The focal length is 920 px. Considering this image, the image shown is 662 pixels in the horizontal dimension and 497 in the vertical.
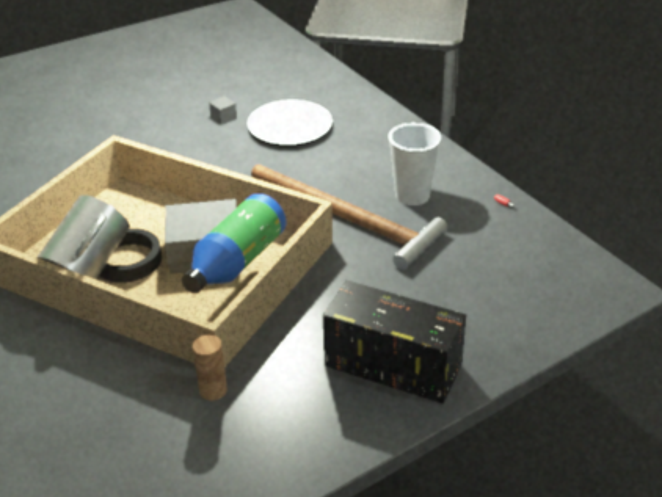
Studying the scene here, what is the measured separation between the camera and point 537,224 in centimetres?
142.5

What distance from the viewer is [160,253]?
1.369 m

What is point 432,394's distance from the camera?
114.6 cm

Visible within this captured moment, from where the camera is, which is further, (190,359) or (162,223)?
(162,223)

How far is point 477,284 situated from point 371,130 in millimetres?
445

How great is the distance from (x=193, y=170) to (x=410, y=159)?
13.25 inches

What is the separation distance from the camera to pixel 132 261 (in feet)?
4.515

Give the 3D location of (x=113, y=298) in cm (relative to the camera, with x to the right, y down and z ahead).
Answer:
(-27.9, 6.4, 122.1)

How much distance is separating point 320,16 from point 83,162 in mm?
1335

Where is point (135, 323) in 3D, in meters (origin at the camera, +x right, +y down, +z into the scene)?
(-0.253, 0.097, 1.230)

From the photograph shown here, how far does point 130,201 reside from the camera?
58.75 inches

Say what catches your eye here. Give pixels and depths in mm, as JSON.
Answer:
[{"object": "bottle", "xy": [234, 243], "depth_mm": 1224}, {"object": "cup", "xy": [413, 162], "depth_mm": 1409}, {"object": "cube", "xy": [223, 110], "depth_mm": 1659}]

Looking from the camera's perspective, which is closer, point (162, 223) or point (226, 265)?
point (226, 265)

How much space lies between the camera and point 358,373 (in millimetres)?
1184

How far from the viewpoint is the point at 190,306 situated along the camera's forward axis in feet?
4.253

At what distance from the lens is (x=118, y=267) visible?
4.358 feet

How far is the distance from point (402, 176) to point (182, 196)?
1.163 ft
